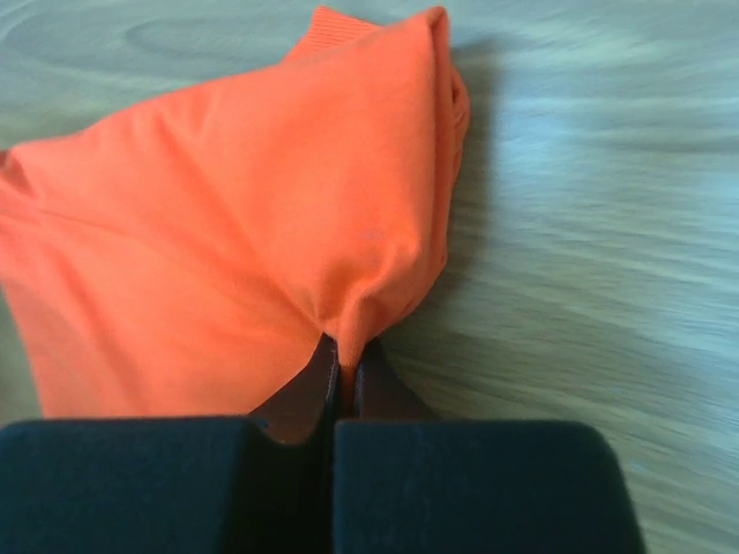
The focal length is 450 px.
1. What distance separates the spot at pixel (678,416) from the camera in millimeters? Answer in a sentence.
The spot at pixel (678,416) lies at roughly 113 mm from the camera.
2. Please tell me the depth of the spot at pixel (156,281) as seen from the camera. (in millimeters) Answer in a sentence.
The distance from the camera to the spot at pixel (156,281) is 182 mm.
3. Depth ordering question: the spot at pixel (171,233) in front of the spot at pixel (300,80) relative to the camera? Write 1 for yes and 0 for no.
0
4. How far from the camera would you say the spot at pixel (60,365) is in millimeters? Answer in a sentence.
The spot at pixel (60,365) sits 217 mm from the camera.
